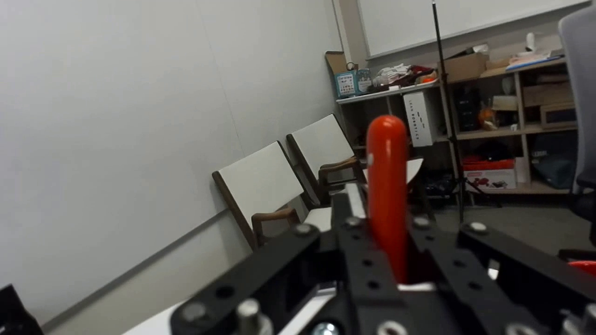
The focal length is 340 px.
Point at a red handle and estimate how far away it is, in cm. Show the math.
Location: (385, 140)
Edge pixels: (368, 199), (406, 199)
Size in pixels = 406 - 368 = 38 px
Real size ≈ 1.3 cm
Distance = focal length × real size / size in pixels = 340 × 1.3 / 38 = 11.6 cm
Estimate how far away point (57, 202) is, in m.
1.132
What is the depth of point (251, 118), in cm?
189.0
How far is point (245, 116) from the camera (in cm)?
185.7
